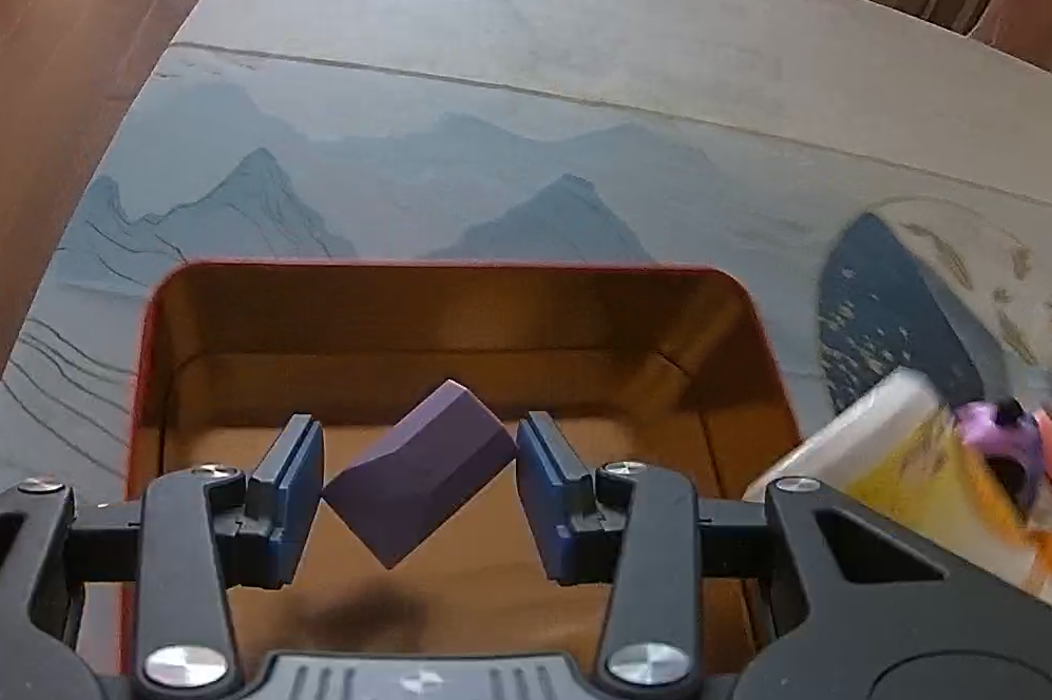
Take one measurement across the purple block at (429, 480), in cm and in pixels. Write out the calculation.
Physical size: about 2.1 cm
Opposite edges: (386, 432), (456, 511)
Size in pixels = sqrt((456 - 386)^2 + (511 - 432)^2) = 106 px
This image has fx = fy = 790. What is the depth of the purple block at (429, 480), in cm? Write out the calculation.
Depth = focal length * physical size / size in pixels = 790 * 2.1 / 106 = 15.7 cm
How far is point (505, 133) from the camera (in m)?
0.356
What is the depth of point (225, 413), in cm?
24.7
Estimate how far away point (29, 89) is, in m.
1.377
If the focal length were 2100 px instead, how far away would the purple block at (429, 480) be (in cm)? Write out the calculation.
Depth = focal length * physical size / size in pixels = 2100 * 2.1 / 106 = 41.6 cm
